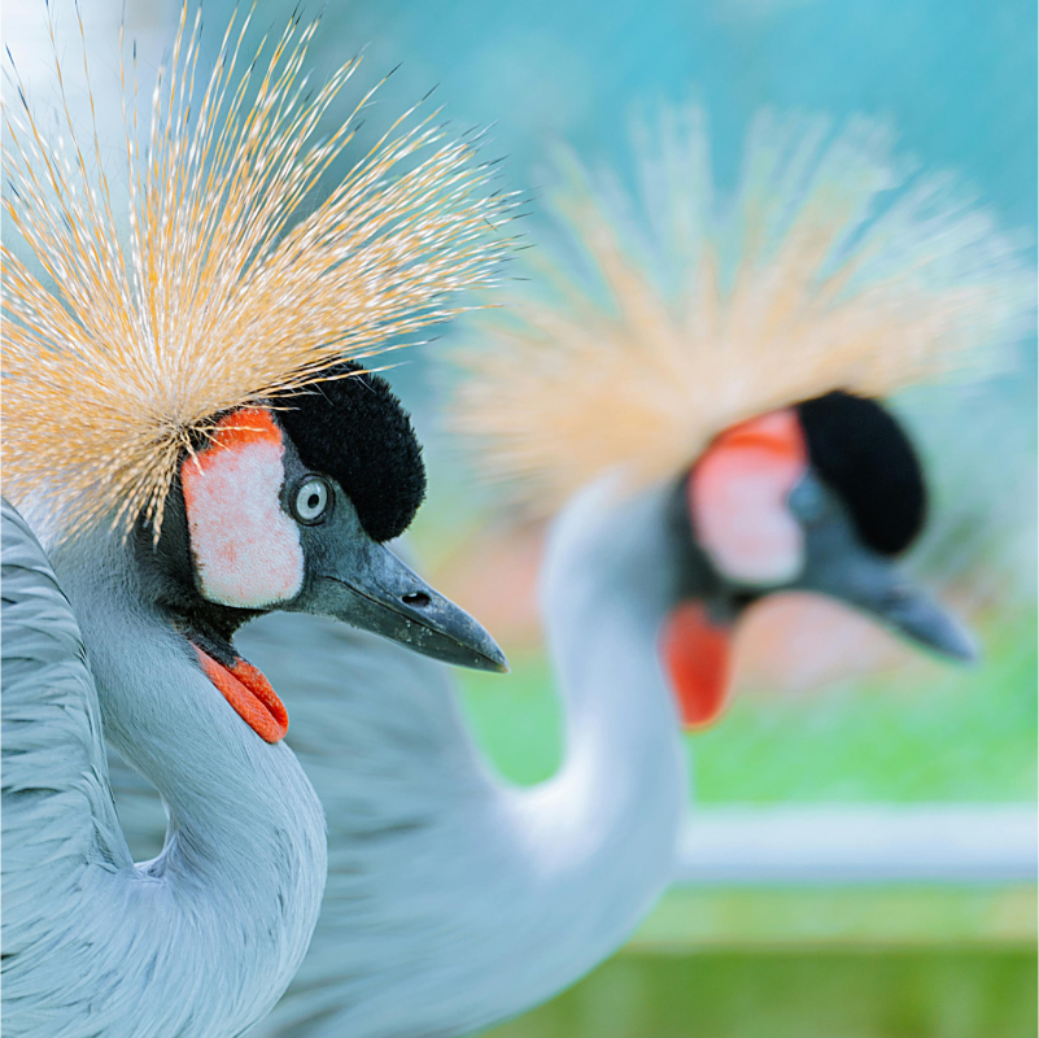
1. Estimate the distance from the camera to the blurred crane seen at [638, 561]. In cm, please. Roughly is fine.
roughly 56 cm
